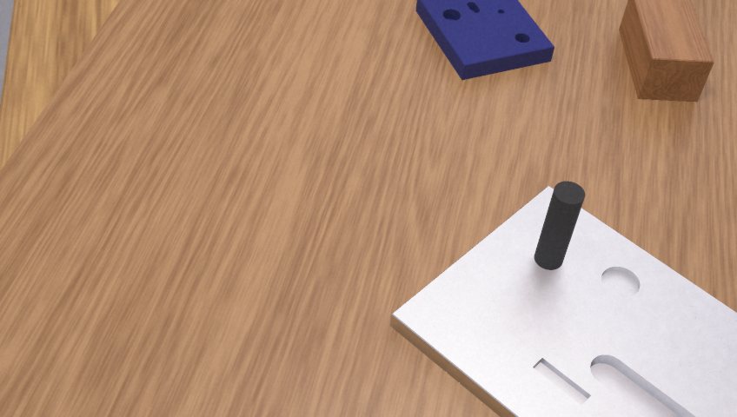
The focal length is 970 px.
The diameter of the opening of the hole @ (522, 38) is 1 centimetre.
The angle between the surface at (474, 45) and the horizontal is 0 deg.
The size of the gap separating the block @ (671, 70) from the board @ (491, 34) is 5 centimetres.
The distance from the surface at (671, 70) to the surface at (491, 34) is 11 centimetres.
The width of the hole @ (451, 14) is 1 centimetre.
